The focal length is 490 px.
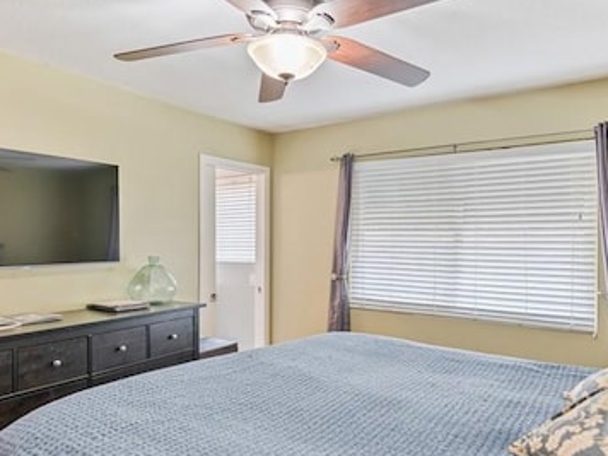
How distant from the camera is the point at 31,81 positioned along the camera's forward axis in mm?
2961

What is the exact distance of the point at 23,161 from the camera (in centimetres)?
281

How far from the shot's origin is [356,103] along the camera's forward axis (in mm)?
3706

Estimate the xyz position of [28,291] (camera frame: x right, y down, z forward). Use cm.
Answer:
(-163, 38, 289)

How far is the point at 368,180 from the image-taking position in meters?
4.11

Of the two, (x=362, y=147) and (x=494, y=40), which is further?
(x=362, y=147)

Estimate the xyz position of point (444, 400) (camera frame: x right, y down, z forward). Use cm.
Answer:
(47, 58, 159)

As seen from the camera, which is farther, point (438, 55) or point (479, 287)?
point (479, 287)

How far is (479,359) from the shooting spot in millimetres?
2112

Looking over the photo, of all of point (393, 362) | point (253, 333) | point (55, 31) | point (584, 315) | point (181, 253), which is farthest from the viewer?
point (253, 333)

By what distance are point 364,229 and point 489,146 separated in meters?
1.17

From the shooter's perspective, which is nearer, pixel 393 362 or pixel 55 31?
pixel 393 362

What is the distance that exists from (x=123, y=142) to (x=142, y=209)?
0.47 meters

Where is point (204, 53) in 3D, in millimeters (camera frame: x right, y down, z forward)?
(-552, -957, 2796)

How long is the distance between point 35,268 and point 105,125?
1.06m

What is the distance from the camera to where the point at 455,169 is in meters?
3.66

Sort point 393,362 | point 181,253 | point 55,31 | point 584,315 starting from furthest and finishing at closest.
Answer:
1. point 181,253
2. point 584,315
3. point 55,31
4. point 393,362

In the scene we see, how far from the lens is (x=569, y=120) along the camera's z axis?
3209 mm

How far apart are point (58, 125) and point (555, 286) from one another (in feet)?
11.0

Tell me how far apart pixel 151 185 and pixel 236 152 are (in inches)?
38.0

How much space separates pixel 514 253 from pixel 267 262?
7.29 ft

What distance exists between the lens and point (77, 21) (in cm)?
242

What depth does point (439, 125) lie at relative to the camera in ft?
12.3
